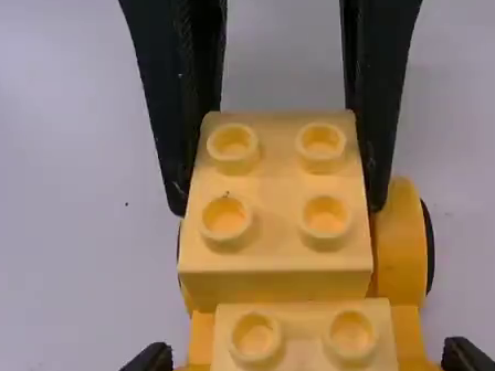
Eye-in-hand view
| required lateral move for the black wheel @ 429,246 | right |
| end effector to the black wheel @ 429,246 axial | 20 millimeters |
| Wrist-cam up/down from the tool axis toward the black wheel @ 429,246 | up |
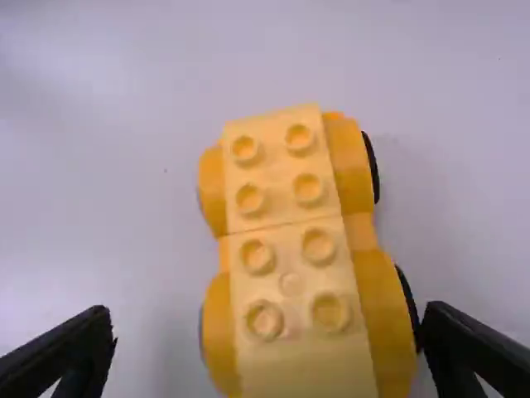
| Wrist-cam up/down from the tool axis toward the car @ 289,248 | up |
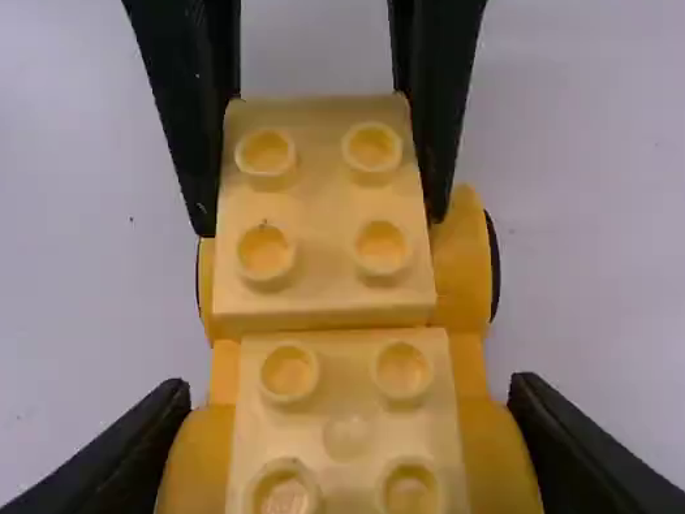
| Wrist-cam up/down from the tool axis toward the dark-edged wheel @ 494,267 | up |
